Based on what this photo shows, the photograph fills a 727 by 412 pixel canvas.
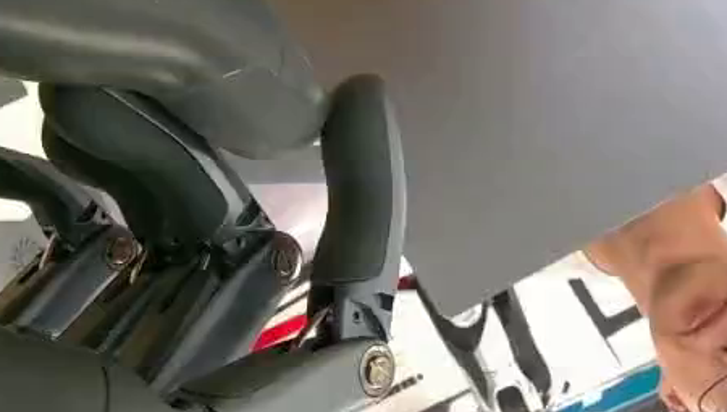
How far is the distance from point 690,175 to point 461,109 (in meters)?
0.109

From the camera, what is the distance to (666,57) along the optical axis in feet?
1.062

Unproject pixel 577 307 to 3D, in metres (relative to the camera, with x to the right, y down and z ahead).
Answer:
(1.737, 0.833, 5.768)

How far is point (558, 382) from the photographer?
189.6 cm

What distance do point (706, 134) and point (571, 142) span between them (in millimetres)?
59

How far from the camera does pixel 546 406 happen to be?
1.857 metres

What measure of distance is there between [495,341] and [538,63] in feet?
5.008

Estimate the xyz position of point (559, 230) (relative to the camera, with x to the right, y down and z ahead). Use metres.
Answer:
(0.095, 0.012, 0.343)

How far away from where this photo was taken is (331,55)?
350 millimetres

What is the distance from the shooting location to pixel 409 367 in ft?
18.637

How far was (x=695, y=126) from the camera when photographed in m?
0.325

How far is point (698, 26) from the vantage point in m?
0.319

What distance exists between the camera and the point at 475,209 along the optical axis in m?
0.350

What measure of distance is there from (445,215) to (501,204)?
0.028 m

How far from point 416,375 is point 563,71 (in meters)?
5.550

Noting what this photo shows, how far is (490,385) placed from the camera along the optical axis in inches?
69.94

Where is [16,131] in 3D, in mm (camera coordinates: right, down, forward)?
(-243, -52, 478)

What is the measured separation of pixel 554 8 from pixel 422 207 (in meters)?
0.112
